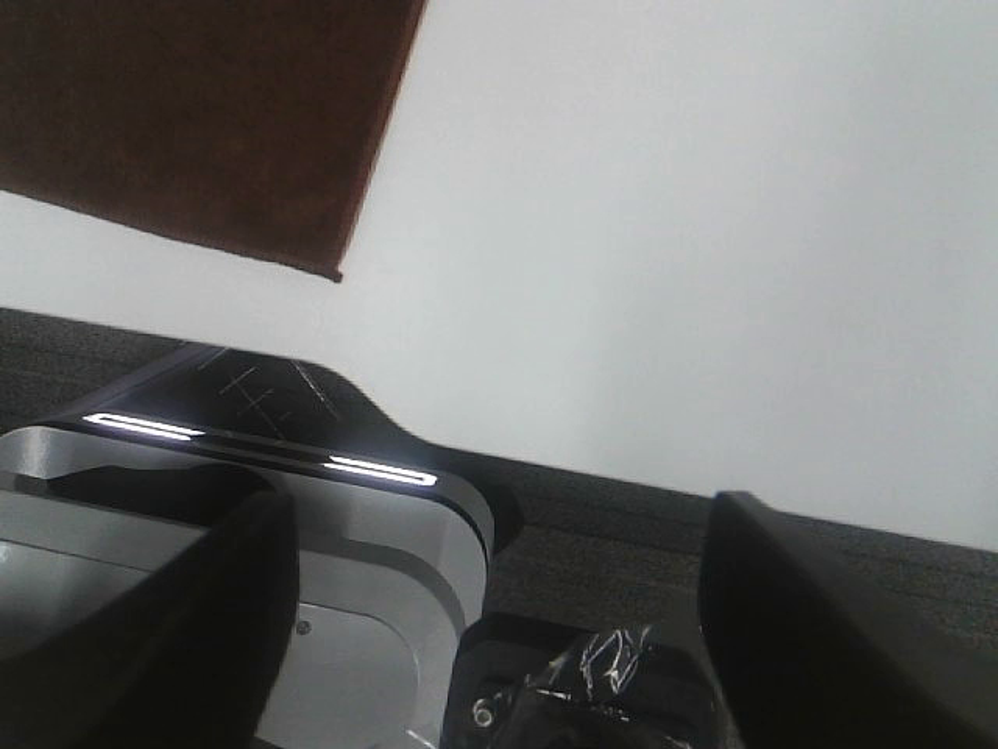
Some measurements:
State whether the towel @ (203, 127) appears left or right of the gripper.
left
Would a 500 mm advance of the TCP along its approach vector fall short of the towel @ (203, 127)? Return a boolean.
False
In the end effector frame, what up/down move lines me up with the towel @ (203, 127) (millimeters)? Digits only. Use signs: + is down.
-41
